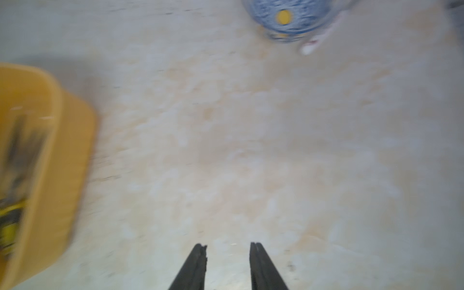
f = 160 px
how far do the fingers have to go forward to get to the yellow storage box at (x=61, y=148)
Around 0.105 m to go.
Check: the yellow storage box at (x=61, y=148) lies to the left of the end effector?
Yes
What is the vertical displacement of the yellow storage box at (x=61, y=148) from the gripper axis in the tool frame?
A correction of 0.008 m up.
